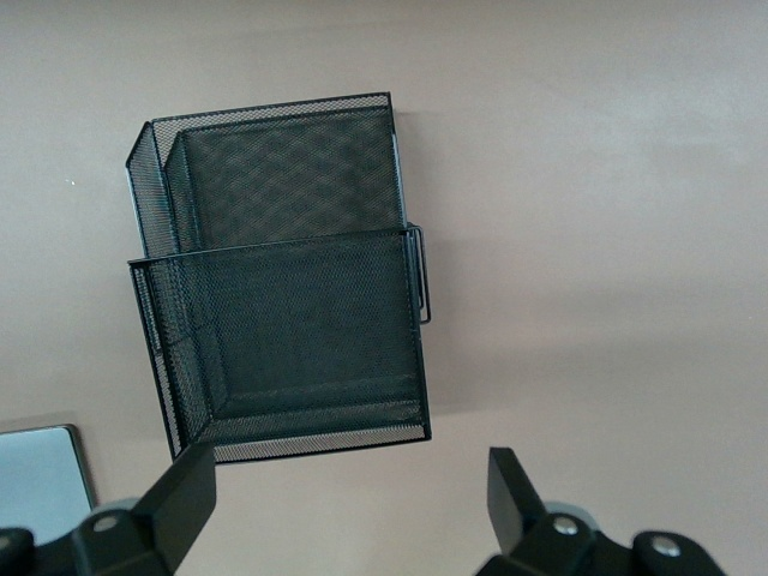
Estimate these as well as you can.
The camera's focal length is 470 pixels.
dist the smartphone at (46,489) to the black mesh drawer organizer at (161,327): 36 cm
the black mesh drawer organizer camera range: 44 cm
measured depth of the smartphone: 60 cm
